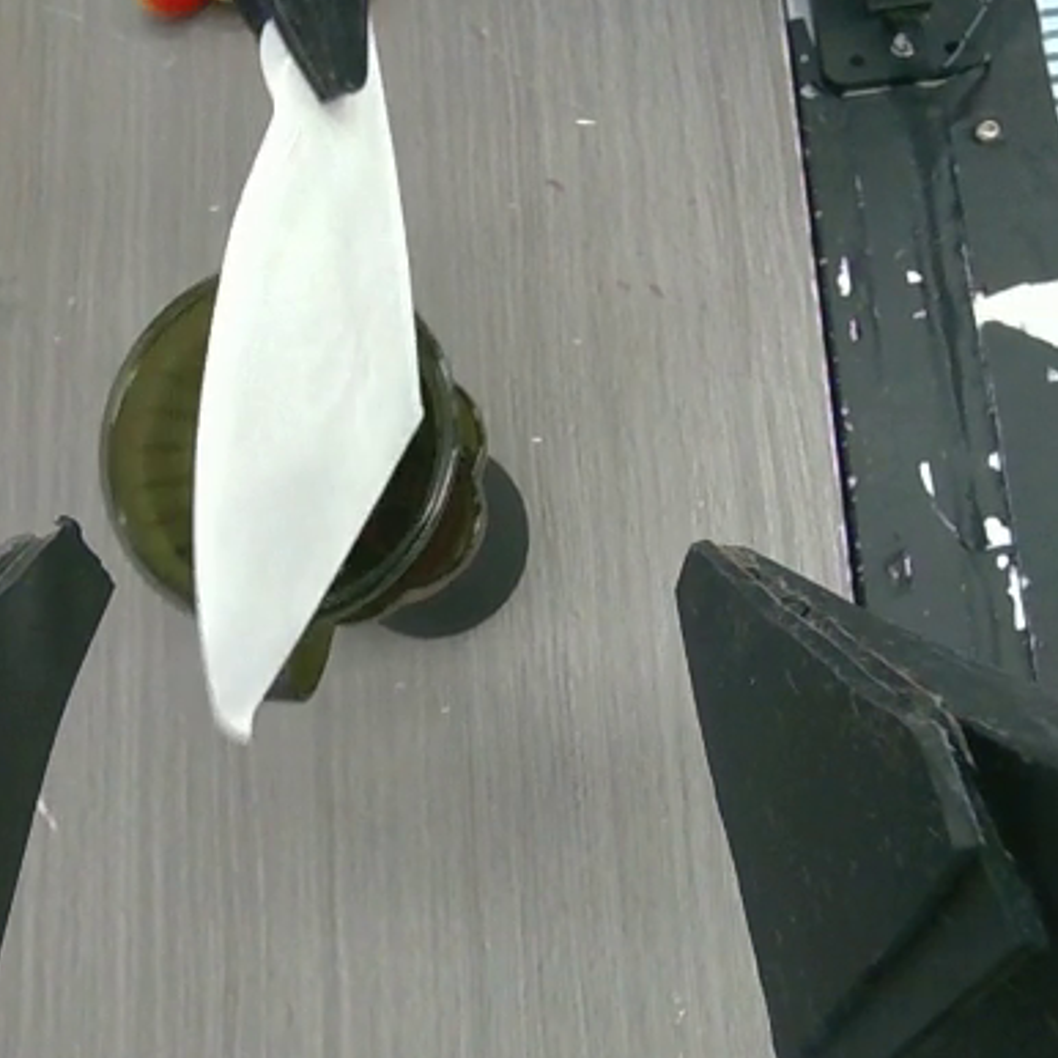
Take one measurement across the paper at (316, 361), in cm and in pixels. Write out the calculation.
Real span ≈ 11.5 cm
Endpoints: (275, 674), (352, 95)
Span in the image = √((352 − 275)² + (674 − 95)²) = 584 px
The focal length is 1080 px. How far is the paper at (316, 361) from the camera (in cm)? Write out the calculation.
Distance from the camera = focal length × real span / span in the image = 1080 × 11.5 / 584 = 21.3 cm
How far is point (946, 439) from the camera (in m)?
0.448
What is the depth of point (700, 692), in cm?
14.2
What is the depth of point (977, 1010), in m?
0.077
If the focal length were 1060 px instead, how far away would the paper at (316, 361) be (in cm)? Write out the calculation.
Distance from the camera = focal length × real span / span in the image = 1060 × 11.5 / 584 = 20.9 cm
